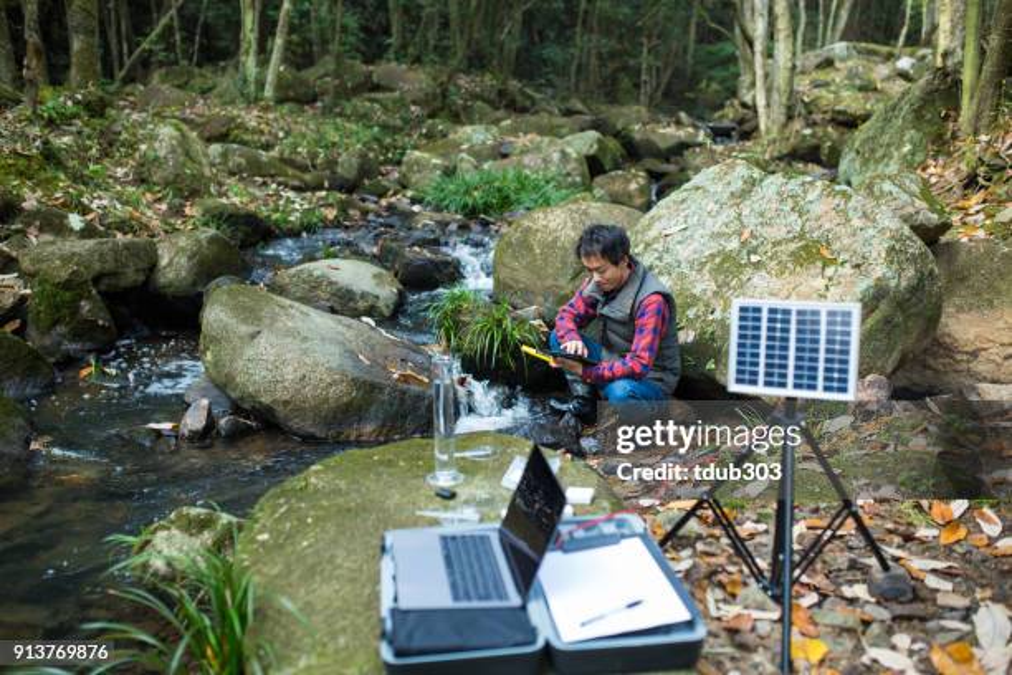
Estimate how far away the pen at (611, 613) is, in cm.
233.2
